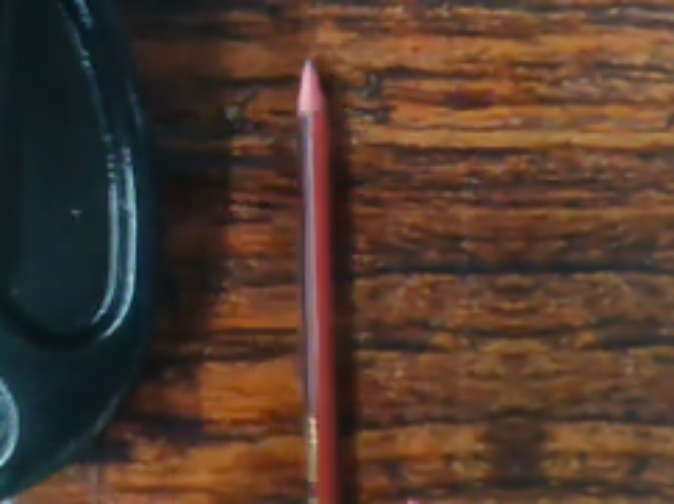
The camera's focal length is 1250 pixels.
the spot at pixel <342, 283> z distance from camera: 29 centimeters
estimated 3D distance, the spot at pixel <633, 62> to the spot at pixel <417, 139>: 5 centimeters
depth reading for the spot at pixel <633, 62>: 29 centimeters
the spot at pixel <597, 220> depth (from camera): 29 centimeters
the spot at pixel <417, 139> depth (from camera): 29 centimeters
the spot at pixel <411, 239> range from camera: 29 centimeters
